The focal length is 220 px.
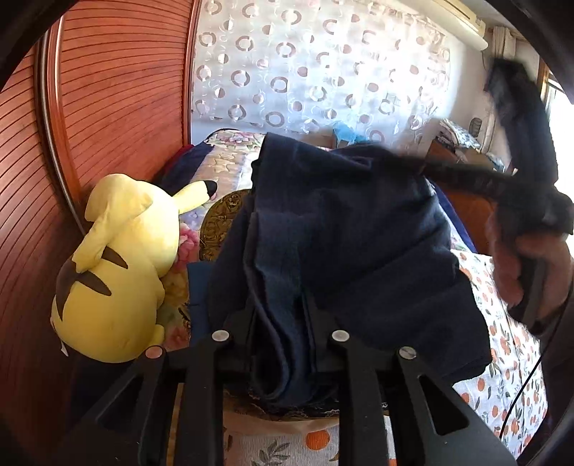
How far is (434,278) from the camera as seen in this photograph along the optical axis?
11.8 cm

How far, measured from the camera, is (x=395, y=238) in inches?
5.02

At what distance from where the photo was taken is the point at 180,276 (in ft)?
1.439

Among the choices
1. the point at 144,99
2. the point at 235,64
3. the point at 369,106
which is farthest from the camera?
the point at 369,106

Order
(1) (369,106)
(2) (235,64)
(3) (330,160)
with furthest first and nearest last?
(1) (369,106), (2) (235,64), (3) (330,160)

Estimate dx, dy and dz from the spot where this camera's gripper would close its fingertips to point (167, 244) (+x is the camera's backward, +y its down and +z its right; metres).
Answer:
(-0.278, -0.029, -0.228)

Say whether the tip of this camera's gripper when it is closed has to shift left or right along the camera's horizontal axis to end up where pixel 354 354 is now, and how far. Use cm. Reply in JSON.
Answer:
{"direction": "right", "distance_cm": 2.5}

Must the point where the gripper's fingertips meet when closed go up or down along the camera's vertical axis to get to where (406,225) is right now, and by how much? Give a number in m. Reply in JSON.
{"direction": "up", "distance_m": 0.045}

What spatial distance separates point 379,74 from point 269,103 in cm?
94.4

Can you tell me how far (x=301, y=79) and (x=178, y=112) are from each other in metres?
1.118

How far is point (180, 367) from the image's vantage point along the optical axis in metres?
0.061

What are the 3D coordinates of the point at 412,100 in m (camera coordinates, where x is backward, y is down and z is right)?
(-1.350, -1.206, 1.128)

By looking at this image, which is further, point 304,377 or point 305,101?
point 305,101

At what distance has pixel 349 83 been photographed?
4.484 feet

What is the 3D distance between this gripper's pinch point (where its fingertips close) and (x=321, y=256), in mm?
36

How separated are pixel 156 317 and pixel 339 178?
16.28 inches

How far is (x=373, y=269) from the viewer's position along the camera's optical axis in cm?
12.6

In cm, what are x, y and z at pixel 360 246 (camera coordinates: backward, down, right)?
(-12.7, 0.3, 4.8)

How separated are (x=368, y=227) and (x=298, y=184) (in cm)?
5.2

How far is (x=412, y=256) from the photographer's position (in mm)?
124

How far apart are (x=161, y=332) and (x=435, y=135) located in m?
2.395

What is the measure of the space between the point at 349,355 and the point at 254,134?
1207mm

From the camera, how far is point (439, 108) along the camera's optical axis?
134.7 centimetres

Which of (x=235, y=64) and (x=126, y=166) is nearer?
(x=126, y=166)

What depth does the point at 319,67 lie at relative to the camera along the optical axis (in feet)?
4.212

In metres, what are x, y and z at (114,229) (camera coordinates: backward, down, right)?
(-0.295, -0.021, -0.277)

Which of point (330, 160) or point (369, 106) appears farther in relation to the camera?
point (369, 106)
